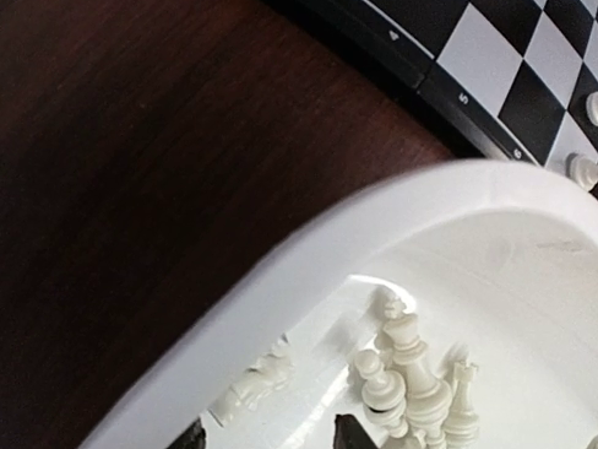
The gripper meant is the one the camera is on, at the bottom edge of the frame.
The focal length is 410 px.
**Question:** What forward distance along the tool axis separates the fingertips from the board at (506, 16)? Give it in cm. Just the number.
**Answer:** 9.0

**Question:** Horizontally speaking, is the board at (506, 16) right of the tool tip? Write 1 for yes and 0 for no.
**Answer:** 1

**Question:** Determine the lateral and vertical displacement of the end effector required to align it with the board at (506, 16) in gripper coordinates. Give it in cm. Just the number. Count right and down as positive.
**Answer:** [9.3, -10.5]

